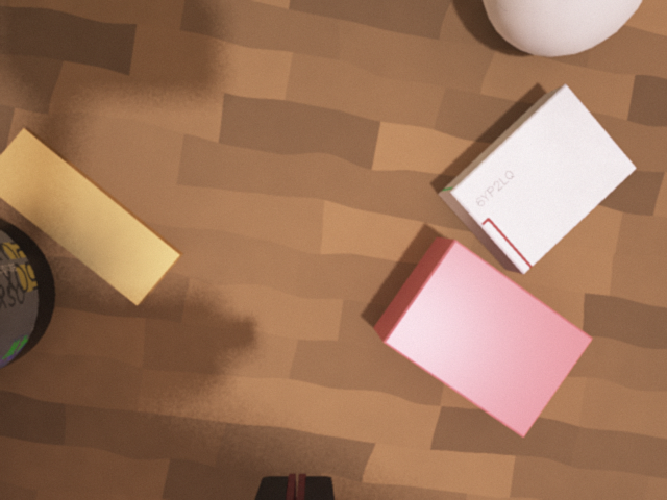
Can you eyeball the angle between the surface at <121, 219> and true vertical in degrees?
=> approx. 90 deg
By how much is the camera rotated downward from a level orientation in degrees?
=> approx. 85 deg
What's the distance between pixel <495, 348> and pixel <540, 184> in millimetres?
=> approx. 70 millimeters
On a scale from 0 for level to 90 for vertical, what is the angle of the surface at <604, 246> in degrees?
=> approx. 0 deg
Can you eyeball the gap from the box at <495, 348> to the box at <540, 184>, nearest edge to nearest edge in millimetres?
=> approx. 6 millimeters
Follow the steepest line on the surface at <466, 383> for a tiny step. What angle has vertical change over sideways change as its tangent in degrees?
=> approx. 0 deg
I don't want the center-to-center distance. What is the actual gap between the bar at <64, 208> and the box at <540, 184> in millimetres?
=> approx. 114 millimeters
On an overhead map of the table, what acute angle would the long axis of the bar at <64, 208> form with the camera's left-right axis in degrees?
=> approx. 40 deg
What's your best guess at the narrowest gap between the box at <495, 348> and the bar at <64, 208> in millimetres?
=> approx. 89 millimeters
